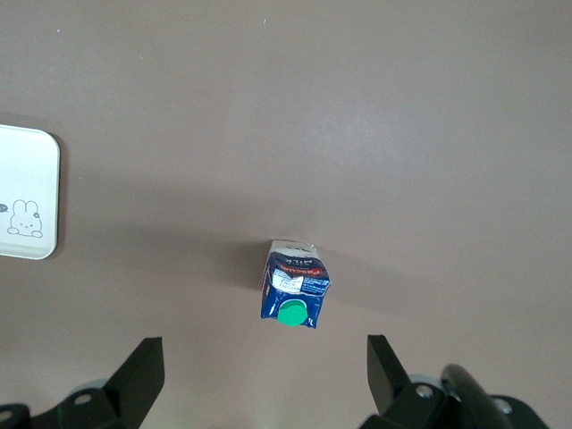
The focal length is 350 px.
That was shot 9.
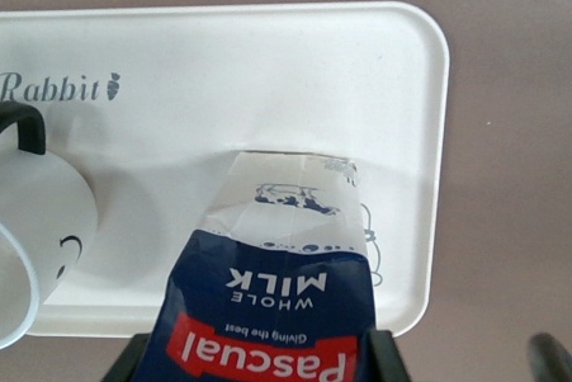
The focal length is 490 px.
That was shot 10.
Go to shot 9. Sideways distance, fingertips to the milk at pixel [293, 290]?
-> Right by 0.019 meters.
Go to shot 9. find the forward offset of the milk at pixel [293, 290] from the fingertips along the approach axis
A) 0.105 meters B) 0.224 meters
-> B) 0.224 meters
